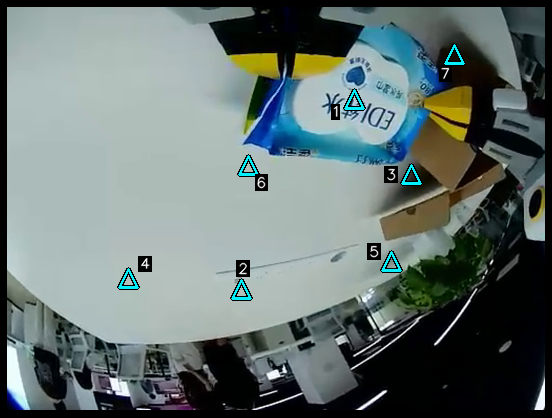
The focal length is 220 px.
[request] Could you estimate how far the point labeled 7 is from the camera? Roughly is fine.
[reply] approximately 14 cm
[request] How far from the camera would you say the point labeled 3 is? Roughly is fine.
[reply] approximately 32 cm
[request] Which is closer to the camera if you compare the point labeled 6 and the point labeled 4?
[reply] the point labeled 6
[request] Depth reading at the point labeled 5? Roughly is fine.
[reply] approximately 78 cm
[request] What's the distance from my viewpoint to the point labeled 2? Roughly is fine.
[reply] approximately 41 cm
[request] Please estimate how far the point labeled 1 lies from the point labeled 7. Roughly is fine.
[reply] approximately 17 cm
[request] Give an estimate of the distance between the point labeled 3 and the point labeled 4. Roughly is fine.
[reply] approximately 48 cm
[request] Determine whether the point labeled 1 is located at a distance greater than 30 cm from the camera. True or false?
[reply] false
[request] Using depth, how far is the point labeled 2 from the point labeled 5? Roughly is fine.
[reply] approximately 64 cm
